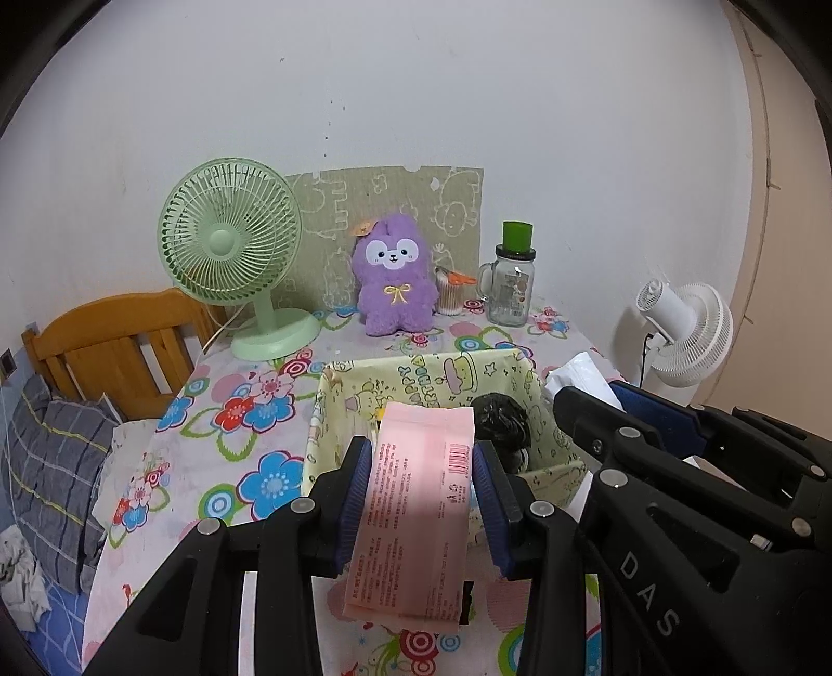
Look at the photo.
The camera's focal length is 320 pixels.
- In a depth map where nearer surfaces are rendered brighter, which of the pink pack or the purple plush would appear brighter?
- The pink pack.
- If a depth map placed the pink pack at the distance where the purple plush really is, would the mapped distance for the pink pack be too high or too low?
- Too high.
